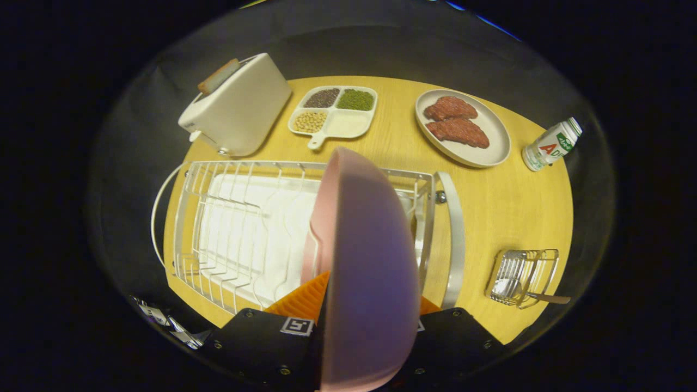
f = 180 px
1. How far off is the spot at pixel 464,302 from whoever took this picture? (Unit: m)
0.199
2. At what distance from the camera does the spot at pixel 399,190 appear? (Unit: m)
0.248
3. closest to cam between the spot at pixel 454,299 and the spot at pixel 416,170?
spot at pixel 454,299
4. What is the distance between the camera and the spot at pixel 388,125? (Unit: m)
0.293
